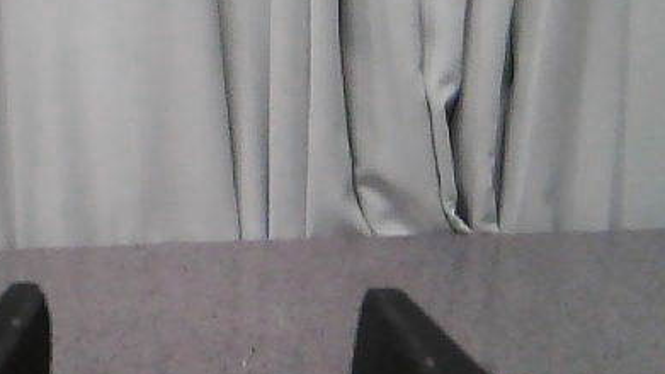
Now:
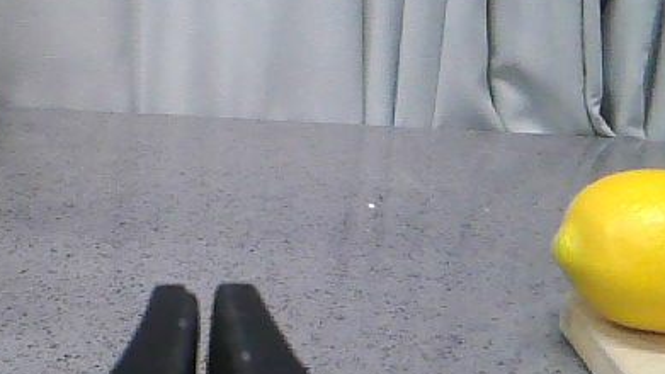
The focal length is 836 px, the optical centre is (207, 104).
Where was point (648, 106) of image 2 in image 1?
[499, 202]
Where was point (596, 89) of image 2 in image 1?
[450, 193]
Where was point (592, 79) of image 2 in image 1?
[446, 185]
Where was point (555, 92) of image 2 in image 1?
[414, 199]
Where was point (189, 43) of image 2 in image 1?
[63, 175]
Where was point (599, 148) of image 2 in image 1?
[456, 252]
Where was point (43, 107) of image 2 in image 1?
out of view
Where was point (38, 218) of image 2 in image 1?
out of view
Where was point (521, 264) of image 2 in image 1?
out of view
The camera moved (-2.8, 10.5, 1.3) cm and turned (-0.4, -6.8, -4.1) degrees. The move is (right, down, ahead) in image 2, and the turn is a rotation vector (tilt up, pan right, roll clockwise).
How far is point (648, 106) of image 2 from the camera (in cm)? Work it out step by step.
Same point in image 1: (499, 202)
Lens distortion: small
Corrected for the turn = (499, 202) rotated by (0.4, 6.8, 4.1) degrees = (607, 226)
Parallax in y = 226 - 106 = 120 px
Pixels from centre = 226 - 104 = 122 px
Depth = (focal length · move down - pixels from centre · move ahead) / parallax = (836 · 10.5 - 122 · 1.3) / 120 = (8778 - 158.6) / 120 = 8619.4 / 120 = 71.8 cm
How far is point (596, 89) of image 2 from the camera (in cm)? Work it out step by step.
Same point in image 1: (450, 193)
Lens distortion: small
Corrected for the turn = (450, 193) rotated by (0.4, 6.8, 4.1) degrees = (554, 212)
Parallax in y = 212 - 89 = 123 px
Pixels from centre = 212 - 104 = 108 px
Depth = (focal length · move down - pixels from centre · move ahead) / parallax = (836 · 10.5 - 108 · 1.3) / 123 = (8778 - 140.4) / 123 = 8637.6 / 123 = 70.2 cm
